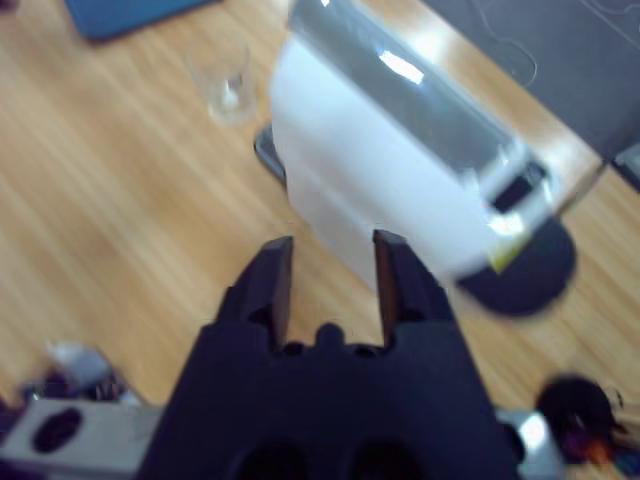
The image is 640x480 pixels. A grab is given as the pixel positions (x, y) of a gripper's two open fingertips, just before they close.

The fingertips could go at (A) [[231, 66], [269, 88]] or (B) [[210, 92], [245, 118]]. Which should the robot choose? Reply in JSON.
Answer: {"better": "A", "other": "finger_hits_object"}

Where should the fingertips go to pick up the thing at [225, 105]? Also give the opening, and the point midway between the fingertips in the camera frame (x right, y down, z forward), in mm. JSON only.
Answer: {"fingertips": [[187, 84], [257, 88]], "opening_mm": 82, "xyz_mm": [-127, -201, 356]}

